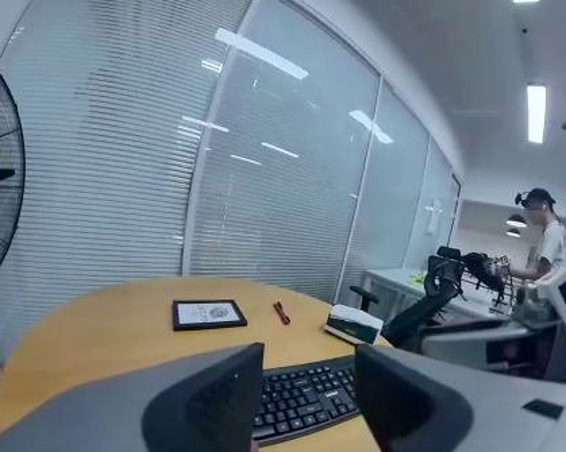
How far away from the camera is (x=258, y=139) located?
3.151ft

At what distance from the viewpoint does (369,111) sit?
130.1 cm

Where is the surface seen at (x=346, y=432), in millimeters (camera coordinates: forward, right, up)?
(226, 97, -340)

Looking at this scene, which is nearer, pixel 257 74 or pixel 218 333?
pixel 218 333

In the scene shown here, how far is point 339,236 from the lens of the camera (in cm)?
135.8

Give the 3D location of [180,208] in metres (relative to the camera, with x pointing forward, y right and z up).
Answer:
(0.839, -0.438, 0.080)

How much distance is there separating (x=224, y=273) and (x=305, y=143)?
2.661ft

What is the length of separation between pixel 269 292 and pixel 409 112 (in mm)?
1963

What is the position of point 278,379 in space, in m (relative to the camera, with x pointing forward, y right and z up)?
(0.316, -0.013, -0.284)

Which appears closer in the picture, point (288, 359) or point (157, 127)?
point (288, 359)

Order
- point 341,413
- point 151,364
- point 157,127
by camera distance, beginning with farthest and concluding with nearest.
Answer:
point 157,127 → point 151,364 → point 341,413

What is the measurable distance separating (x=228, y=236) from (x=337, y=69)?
1.20m

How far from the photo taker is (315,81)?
104.7 cm

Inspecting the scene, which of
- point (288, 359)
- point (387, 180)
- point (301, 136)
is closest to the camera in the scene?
point (288, 359)

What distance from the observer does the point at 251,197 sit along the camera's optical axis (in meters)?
1.00

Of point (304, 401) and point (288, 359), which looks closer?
point (304, 401)

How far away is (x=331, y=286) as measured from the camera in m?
1.41

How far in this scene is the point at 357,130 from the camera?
1.27 meters

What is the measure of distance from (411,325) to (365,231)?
0.84 m

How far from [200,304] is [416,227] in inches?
88.01

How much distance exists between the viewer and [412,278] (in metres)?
1.36

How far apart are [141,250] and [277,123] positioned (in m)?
0.86

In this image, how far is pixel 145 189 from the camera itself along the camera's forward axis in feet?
2.47
